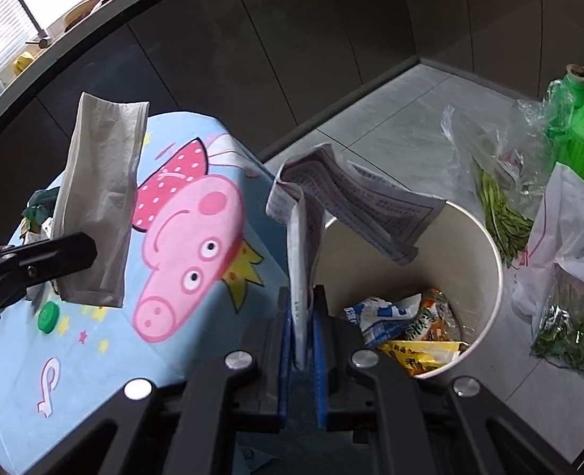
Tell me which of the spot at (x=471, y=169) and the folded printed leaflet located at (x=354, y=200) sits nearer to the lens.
the folded printed leaflet located at (x=354, y=200)

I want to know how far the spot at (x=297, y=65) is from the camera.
~104 cm

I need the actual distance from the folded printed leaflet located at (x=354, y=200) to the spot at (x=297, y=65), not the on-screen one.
~110 cm

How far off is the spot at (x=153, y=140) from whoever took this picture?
~41 cm

